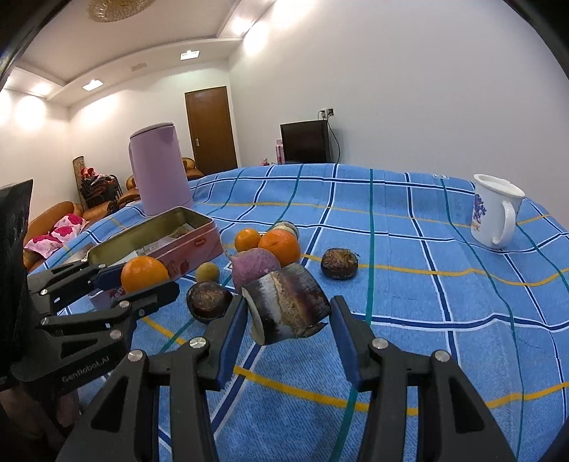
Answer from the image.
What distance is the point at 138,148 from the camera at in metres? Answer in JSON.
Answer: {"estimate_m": 0.38}
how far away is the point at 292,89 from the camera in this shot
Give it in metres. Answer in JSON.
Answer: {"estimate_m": 1.96}
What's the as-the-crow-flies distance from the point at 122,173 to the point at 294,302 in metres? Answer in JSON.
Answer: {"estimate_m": 4.68}
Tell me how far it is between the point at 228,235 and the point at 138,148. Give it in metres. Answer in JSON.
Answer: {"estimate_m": 0.33}
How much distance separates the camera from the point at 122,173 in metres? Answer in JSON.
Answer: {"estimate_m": 3.20}
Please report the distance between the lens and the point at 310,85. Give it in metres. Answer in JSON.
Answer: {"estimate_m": 1.70}
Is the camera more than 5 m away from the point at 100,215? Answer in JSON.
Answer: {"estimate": false}
